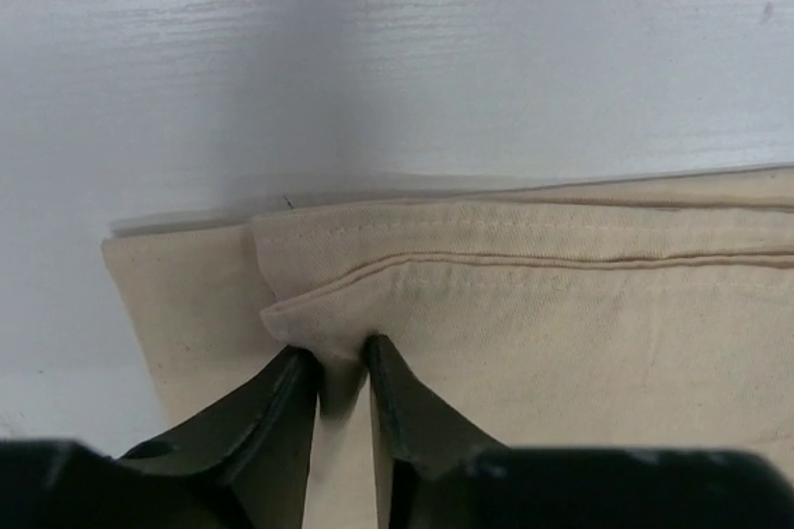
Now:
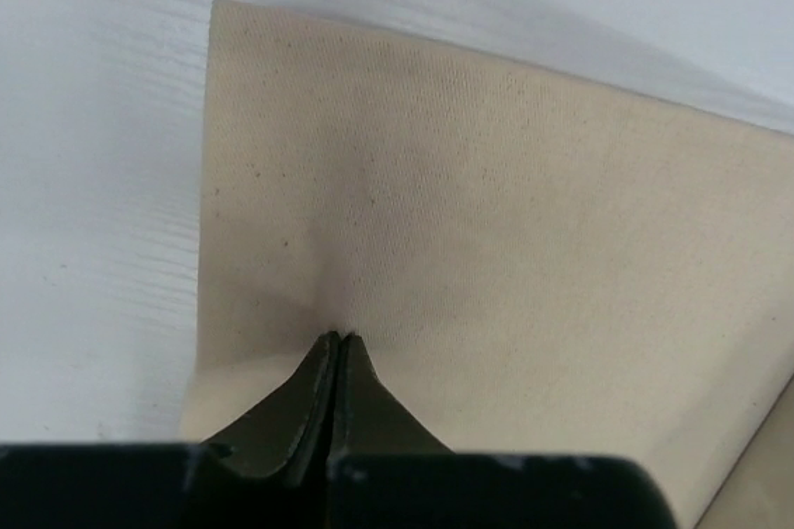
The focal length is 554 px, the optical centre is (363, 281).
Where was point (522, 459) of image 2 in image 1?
on the gripper
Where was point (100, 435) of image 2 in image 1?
[5, 425]
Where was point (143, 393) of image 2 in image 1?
[21, 363]
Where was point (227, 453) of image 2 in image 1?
on the gripper
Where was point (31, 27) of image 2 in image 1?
out of view
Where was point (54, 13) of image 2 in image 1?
out of view
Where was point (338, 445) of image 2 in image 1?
on the gripper
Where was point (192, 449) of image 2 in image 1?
on the gripper
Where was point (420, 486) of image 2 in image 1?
on the gripper
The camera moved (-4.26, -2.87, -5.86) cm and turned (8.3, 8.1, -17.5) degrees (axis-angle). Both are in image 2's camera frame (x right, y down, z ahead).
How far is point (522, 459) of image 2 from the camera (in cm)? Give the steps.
Match in image 1: it moves with the camera, so can't triangulate
Estimated depth ≈ 3.3 cm
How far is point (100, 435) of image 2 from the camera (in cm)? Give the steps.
Match in image 1: (5, 425)
Lens distortion: small
Corrected for the turn = (5, 425) rotated by (-8.3, -8.1, 17.5) degrees = (-180, 388)
Disparity in x = -180 - 100 = -280 px
Pixels from centre = -180 - 363 = -543 px
Depth = (focal length · move right - pixels from centre · move ahead) / disparity = (554 · (-4.26) - (-543) · (-5.86)) / (-280) = (-2360.04 - 3181.98) / (-280) = -5542.02 / (-280) = 19.8 cm
